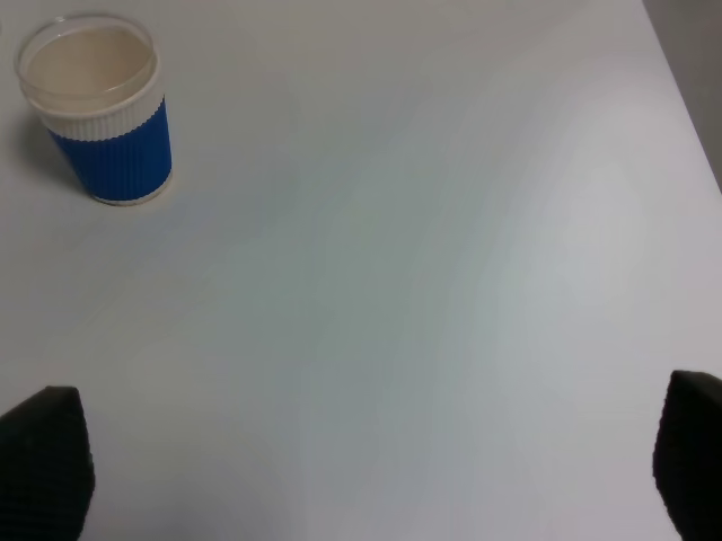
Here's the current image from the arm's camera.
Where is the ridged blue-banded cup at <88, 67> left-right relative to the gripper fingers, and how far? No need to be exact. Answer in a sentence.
It comes to 154 mm to the left.

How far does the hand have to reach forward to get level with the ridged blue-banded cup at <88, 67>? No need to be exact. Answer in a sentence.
That'd be 301 mm.

